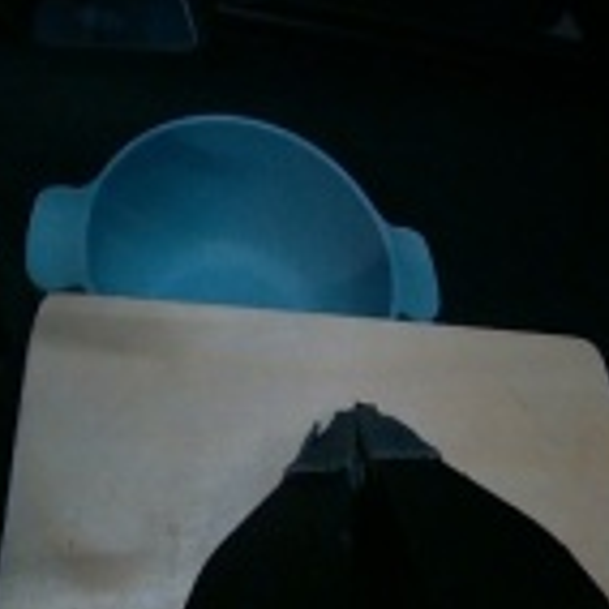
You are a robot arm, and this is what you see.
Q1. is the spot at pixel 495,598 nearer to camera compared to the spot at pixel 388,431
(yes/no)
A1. yes

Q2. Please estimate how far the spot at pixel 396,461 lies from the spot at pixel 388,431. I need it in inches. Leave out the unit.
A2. 0.5

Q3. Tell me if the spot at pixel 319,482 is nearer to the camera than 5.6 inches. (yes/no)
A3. yes

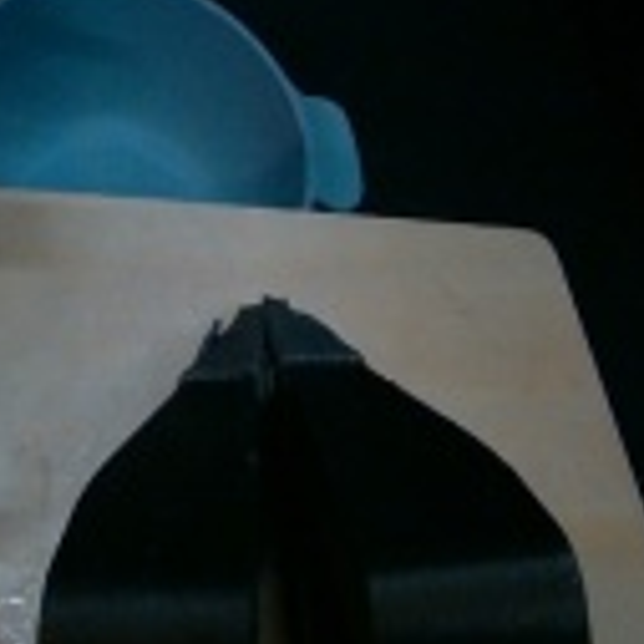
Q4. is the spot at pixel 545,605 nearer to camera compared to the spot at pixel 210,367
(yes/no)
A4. yes

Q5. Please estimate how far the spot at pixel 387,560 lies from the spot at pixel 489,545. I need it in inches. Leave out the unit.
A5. 0.4

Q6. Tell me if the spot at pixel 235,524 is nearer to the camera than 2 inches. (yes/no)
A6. no

